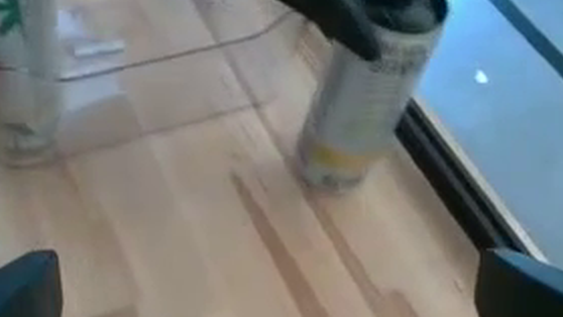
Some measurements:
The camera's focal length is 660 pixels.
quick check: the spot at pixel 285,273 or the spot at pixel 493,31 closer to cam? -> the spot at pixel 285,273
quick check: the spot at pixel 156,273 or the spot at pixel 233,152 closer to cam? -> the spot at pixel 156,273
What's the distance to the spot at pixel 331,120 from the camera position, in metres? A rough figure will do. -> 0.43 m
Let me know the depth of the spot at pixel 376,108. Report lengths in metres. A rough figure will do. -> 0.41 m
